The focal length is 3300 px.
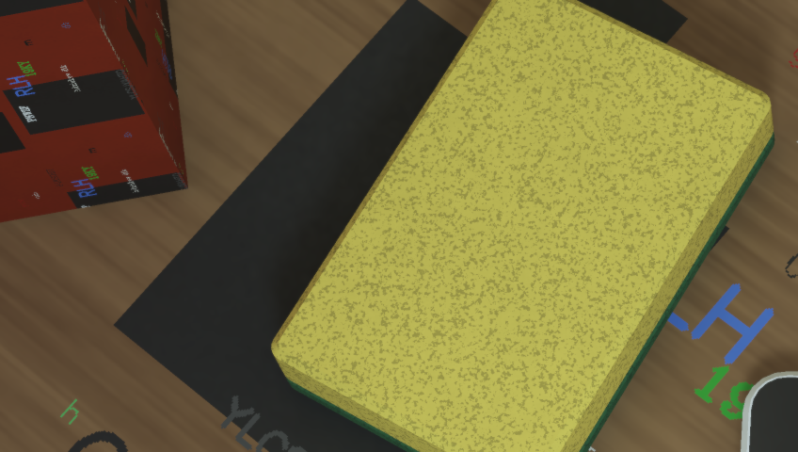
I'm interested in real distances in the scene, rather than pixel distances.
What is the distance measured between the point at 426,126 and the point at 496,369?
63mm

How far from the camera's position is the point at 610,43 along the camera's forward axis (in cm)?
77.8

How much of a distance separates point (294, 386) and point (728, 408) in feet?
0.34

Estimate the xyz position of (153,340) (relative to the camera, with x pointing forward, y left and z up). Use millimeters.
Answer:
(794, 59, -28)

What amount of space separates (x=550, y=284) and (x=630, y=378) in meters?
0.03

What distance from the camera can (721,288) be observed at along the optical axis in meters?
0.78

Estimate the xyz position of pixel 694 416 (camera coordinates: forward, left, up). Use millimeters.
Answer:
(766, -69, -44)

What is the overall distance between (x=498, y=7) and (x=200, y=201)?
8.8 centimetres

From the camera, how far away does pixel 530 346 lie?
0.75m

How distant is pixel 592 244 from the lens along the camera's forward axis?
2.492 feet

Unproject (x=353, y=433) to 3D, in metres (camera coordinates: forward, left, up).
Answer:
(0.777, 0.011, -0.049)

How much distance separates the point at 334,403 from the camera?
0.77 meters

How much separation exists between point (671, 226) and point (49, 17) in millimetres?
152

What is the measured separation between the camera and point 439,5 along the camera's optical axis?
0.82m

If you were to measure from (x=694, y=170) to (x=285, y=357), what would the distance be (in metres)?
0.10

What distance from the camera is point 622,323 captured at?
0.75 m

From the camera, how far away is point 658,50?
77.5 cm

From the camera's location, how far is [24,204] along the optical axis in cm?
80.3
